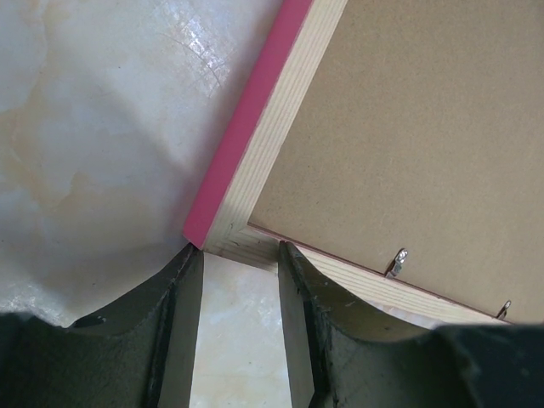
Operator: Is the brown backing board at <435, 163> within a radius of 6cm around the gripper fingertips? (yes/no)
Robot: No
